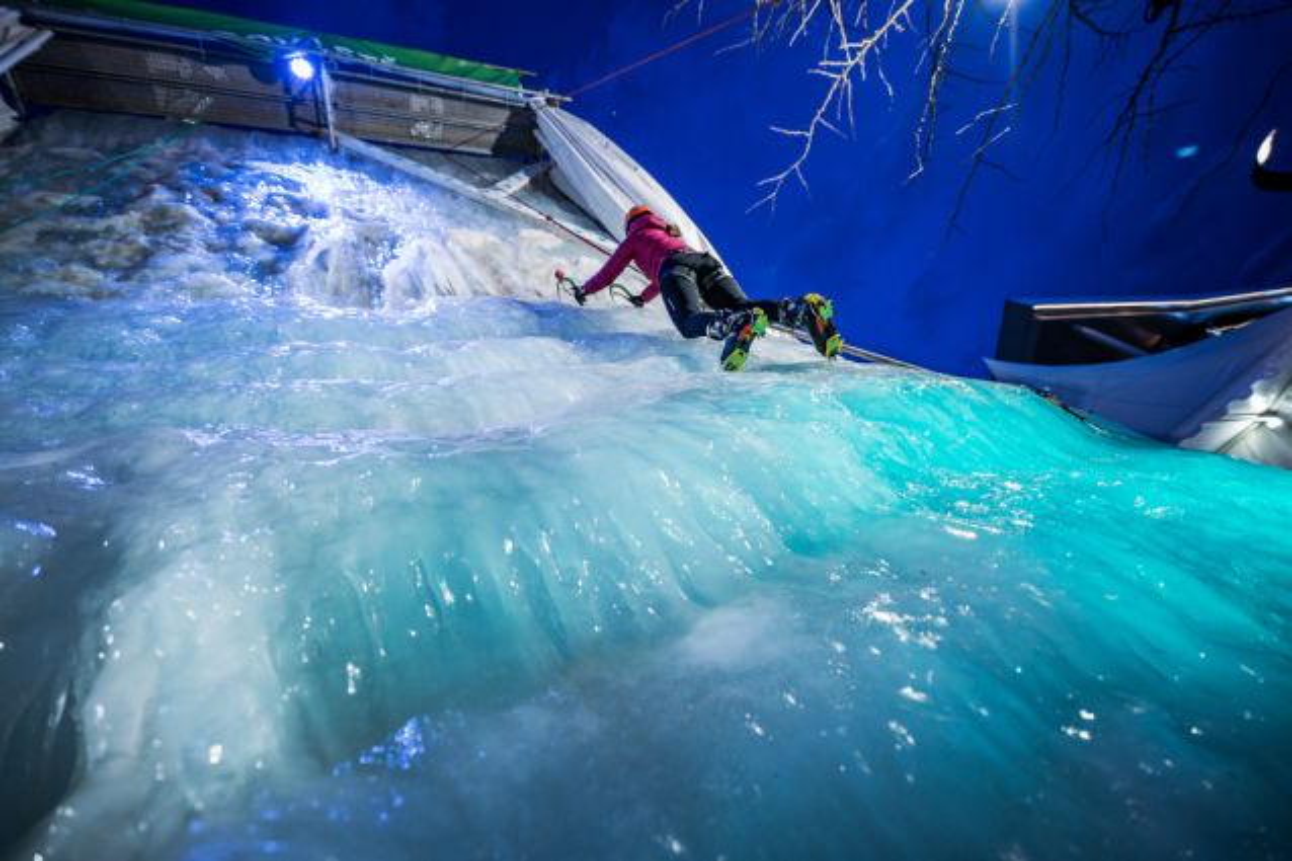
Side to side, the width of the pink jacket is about 0.45 metres.
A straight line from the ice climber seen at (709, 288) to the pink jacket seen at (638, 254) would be 0.62 metres long.
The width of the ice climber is 0.51 metres.
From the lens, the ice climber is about 3.65 metres away.
